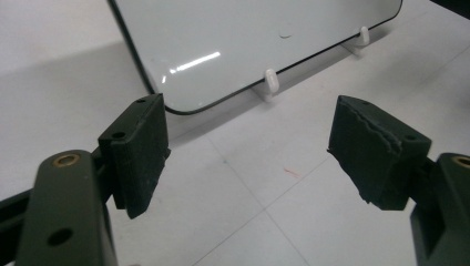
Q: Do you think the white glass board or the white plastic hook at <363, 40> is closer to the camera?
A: white glass board
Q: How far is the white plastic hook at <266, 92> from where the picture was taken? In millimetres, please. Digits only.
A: 239
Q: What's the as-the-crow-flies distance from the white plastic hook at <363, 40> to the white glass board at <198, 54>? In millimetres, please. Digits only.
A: 232
